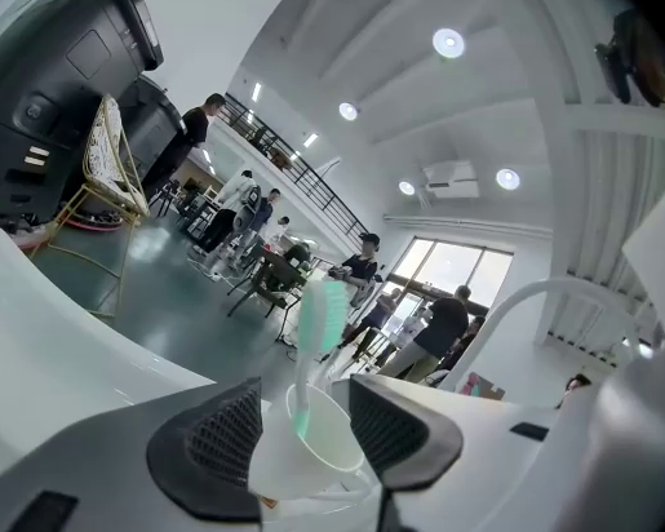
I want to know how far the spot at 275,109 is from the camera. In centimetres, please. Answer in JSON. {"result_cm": 588.8}
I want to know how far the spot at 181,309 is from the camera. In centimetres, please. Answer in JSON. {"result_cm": 106.2}
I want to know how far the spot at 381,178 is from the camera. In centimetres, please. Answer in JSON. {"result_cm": 692.3}
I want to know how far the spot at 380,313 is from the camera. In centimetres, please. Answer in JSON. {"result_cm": 376.9}
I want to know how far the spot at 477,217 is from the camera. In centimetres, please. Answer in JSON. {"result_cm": 452.3}
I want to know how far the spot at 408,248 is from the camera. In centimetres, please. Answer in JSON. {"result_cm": 663.0}
